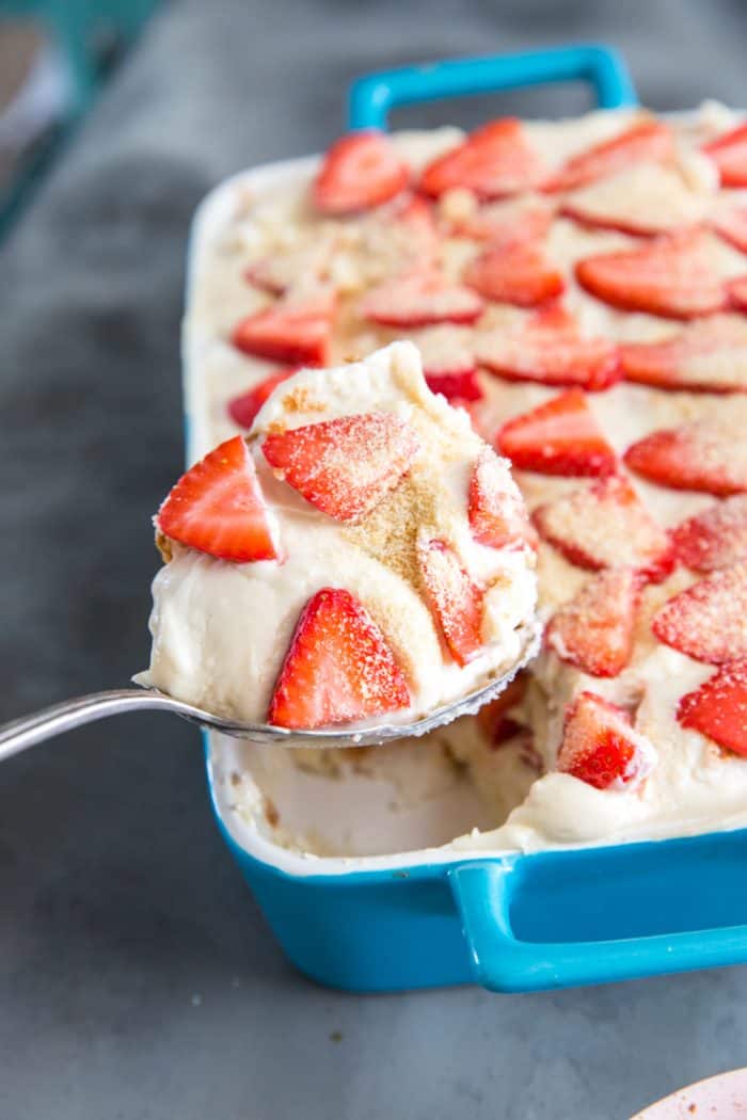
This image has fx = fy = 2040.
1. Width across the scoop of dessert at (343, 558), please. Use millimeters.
78 mm.
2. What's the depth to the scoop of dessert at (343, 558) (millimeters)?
462 mm.
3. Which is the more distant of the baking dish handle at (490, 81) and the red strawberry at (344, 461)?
The baking dish handle.
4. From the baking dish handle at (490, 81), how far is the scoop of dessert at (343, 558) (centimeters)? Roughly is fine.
28 cm.
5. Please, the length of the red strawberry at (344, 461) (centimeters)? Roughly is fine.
3 cm.
